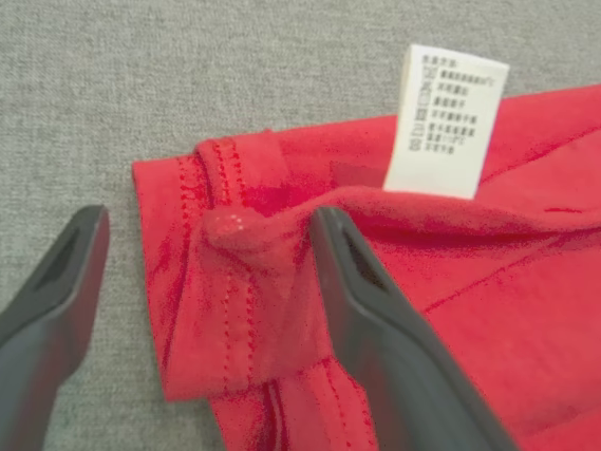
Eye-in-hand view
> distance camera the rumpled hem at (248, 284)
Roughly is fine.
From the viewpoint of this photo, the rumpled hem at (248, 284) is 13 cm away.
> Estimate the distance between the camera and point (510, 340). Roughly is fine.
From the look of it, point (510, 340) is 16 cm from the camera.
> The rumpled hem at (248, 284) to point (7, 345), how far? Roughly is fine.
Going straight from the rumpled hem at (248, 284) to point (7, 345) covers 7 cm.
> Measure the straight-line distance from point (135, 414) to point (510, 340). Roughly is fine.
The distance separating point (135, 414) and point (510, 340) is roughly 10 cm.
> Depth estimate for point (7, 345), please. Roughly is fine.
Along the camera's viewing axis, point (7, 345) is 7 cm out.
